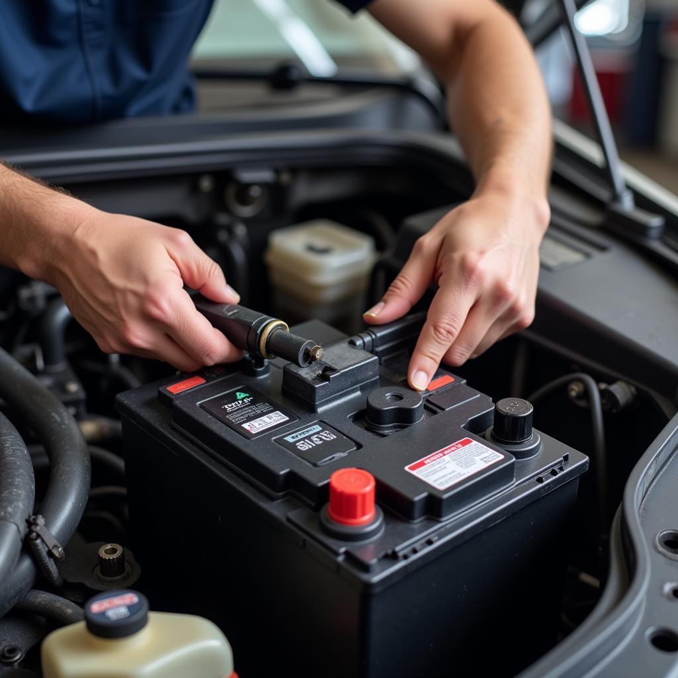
Prompt: How far back from the lens is the reservoir cap at (x=116, y=614)? (in cm)
Response: It's about 69.0 centimetres away.

Prompt: Depth of point (x=143, y=260) from the viewer? (in cm)
Response: Close to 84.1 centimetres.

Prompt: Which is at less depth: point (x=214, y=311) or point (x=581, y=259)?
Response: Going with point (x=214, y=311).

Prompt: I'd like the distance from the camera to point (x=567, y=320). (in cm)
Response: Close to 93.8 centimetres.

Prompt: Measure the straight-line distance from the reservoir cap at (x=116, y=614) to point (x=581, y=259). (in cm)
Response: roughly 49.1 centimetres

